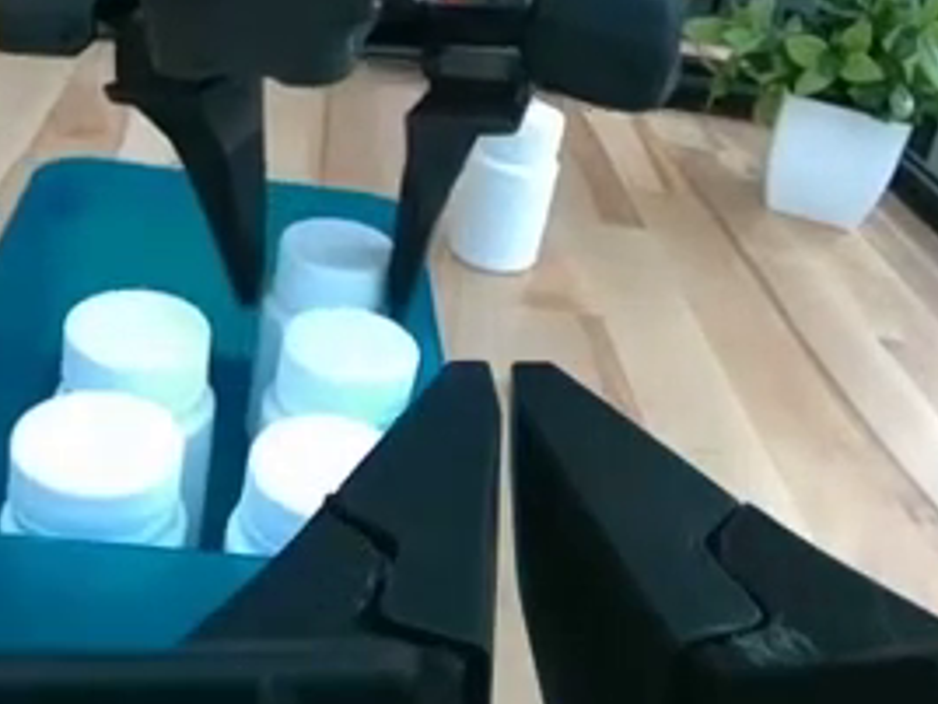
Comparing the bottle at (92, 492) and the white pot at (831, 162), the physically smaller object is the bottle.
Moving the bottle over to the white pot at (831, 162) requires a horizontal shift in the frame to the right.
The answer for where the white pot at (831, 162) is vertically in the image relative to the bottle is up.
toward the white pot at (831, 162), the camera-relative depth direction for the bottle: farther
